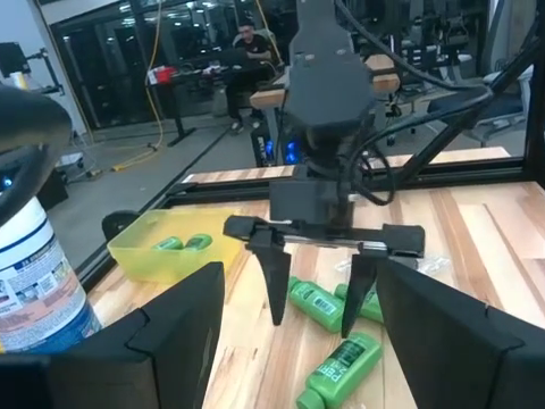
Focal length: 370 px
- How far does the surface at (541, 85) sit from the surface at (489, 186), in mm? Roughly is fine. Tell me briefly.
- Measured in 3D, the distance from the surface at (489, 186) to the surface at (541, 85) is 182 millimetres.
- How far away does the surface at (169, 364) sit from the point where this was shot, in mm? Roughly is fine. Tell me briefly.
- From the lens, the surface at (169, 364) is about 63 millimetres away.
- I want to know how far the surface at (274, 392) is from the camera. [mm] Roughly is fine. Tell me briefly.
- In this image, the depth of the surface at (274, 392) is roughly 365 millimetres.
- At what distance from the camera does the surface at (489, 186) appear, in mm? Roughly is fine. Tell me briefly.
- Measured from the camera, the surface at (489, 186) is 671 millimetres away.
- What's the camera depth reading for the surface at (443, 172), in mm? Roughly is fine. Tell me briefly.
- From the lens, the surface at (443, 172) is about 721 millimetres away.
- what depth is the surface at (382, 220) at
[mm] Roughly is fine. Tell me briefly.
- The surface at (382, 220) sits 630 millimetres from the camera.
